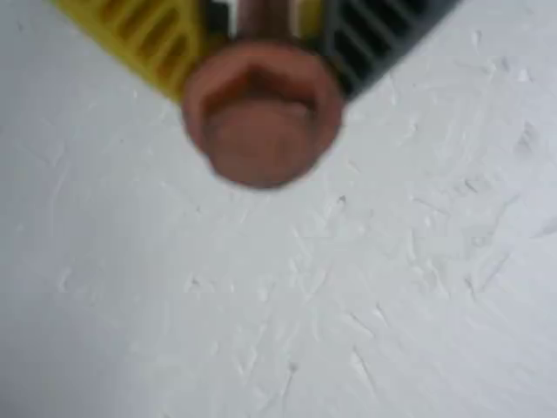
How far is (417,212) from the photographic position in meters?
0.26

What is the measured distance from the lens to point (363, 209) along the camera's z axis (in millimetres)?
260

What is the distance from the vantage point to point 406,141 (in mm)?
258

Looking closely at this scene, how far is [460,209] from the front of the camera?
0.851ft

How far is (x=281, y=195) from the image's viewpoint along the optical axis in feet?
0.85

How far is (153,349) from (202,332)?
3.5cm

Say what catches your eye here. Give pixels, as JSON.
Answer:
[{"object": "copper bolt", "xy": [261, 122]}]

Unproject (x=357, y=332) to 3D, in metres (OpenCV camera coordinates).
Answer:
(0.053, 0.083, 0.262)

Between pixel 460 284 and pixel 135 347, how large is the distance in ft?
0.73

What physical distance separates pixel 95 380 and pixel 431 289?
0.23 meters

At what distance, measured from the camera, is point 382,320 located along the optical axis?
0.26 metres

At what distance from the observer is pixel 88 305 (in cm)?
26.6

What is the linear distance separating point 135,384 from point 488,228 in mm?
257

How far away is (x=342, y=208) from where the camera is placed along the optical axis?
26.0 centimetres

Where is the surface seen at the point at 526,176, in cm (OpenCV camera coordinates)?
(16.2, -2.1, 25.8)
